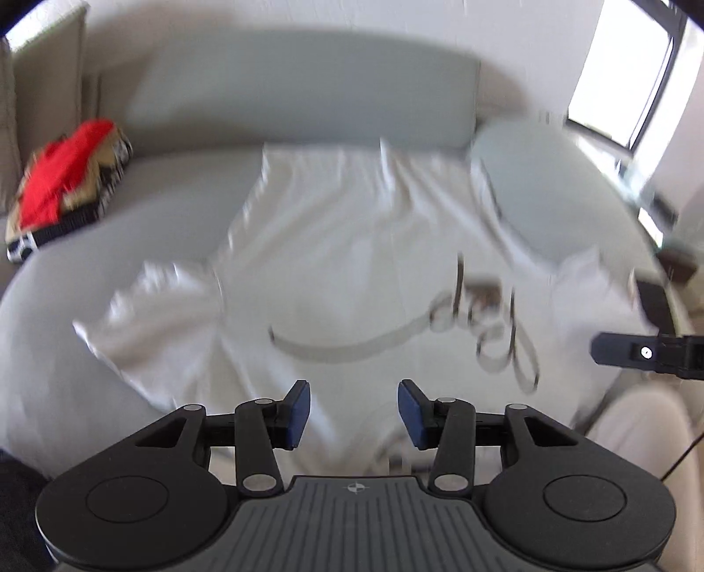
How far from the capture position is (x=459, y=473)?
0.203 ft

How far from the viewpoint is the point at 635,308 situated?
32.3 cm

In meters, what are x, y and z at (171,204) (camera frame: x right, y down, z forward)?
(-0.296, -0.161, 0.438)

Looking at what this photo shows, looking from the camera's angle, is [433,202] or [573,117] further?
[573,117]

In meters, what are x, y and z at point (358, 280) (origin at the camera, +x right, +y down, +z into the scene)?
(0.000, -0.028, 0.359)

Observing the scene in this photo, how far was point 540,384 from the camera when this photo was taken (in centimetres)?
28.7

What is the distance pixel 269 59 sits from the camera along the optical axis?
0.51 metres

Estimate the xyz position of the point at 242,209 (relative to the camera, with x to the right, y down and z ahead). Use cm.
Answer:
(-16.7, -14.0, 43.5)

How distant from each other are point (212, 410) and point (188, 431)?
187 mm

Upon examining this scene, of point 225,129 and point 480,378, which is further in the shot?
point 225,129

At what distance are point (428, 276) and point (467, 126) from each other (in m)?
0.45

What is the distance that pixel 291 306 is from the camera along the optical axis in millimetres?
324

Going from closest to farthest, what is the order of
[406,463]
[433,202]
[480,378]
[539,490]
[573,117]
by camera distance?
[539,490] < [406,463] < [480,378] < [433,202] < [573,117]

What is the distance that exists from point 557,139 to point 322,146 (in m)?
0.50

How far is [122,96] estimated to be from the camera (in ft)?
1.61

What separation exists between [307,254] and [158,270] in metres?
0.19

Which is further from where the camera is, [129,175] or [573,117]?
[573,117]

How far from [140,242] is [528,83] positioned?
948 millimetres

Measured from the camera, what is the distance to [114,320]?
28.8 centimetres

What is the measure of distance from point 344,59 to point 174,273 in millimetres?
532

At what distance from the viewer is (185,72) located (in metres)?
0.49

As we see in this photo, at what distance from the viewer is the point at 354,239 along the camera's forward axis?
0.41m

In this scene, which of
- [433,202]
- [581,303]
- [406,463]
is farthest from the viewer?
[433,202]
